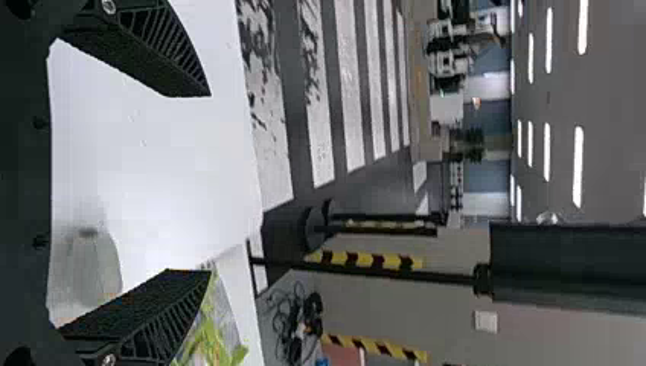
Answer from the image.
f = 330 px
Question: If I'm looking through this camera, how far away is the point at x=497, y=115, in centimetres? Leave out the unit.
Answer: 1382.0

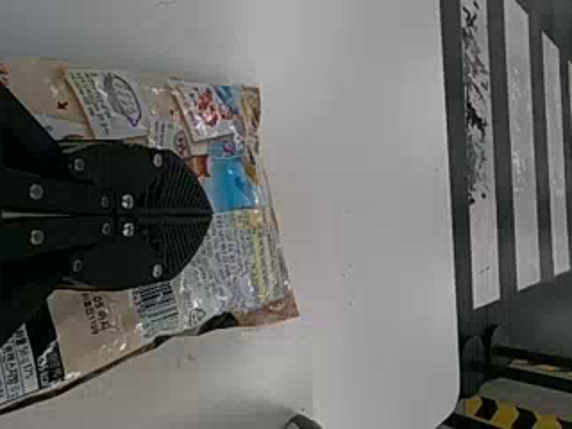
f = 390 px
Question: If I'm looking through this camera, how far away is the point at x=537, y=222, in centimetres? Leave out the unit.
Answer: 297.9

